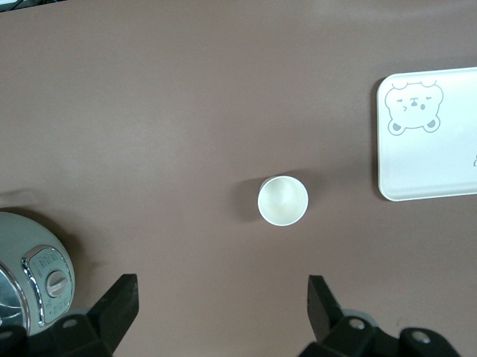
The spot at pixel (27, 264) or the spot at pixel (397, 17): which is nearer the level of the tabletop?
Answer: spot at pixel (397, 17)
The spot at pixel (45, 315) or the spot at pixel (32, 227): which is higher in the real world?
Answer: spot at pixel (45, 315)
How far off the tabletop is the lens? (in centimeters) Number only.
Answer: 51.3
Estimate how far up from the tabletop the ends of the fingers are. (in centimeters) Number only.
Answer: 35.9
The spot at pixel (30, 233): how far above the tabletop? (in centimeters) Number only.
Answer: 5.7
